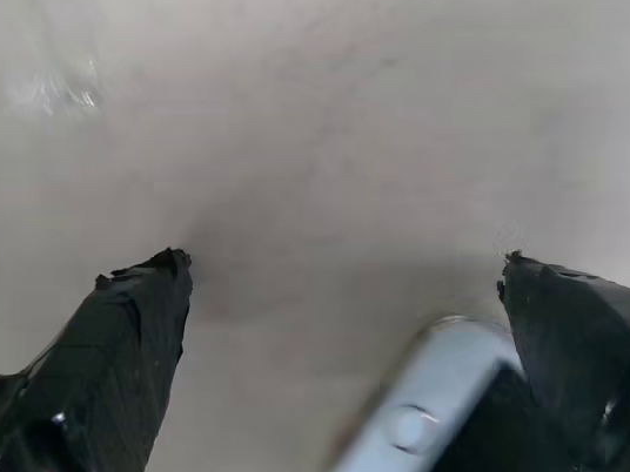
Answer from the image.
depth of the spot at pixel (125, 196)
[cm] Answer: 10.2 cm
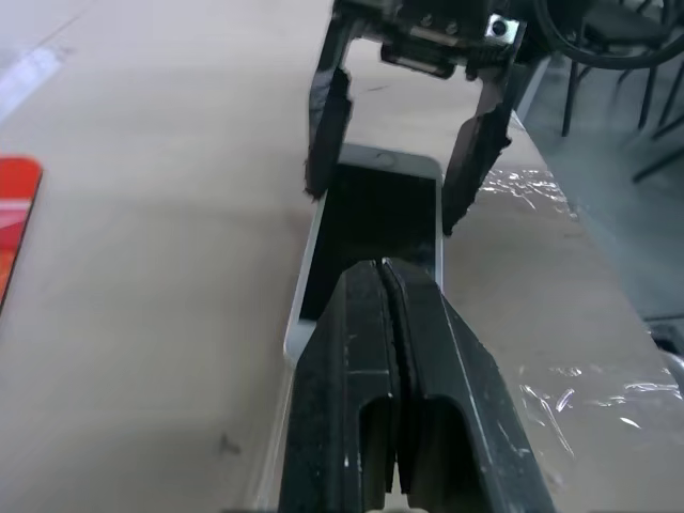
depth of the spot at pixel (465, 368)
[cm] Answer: 6.2 cm
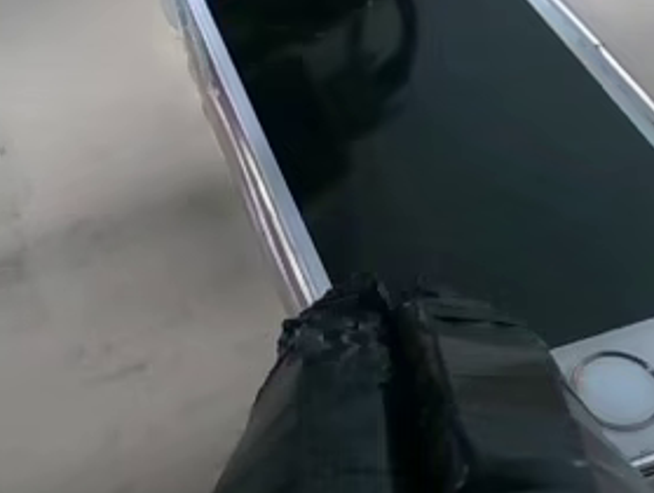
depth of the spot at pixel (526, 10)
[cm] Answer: 14.7 cm
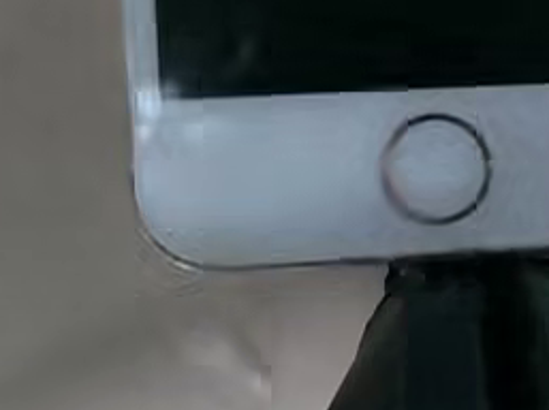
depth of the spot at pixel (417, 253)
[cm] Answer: 8.0 cm
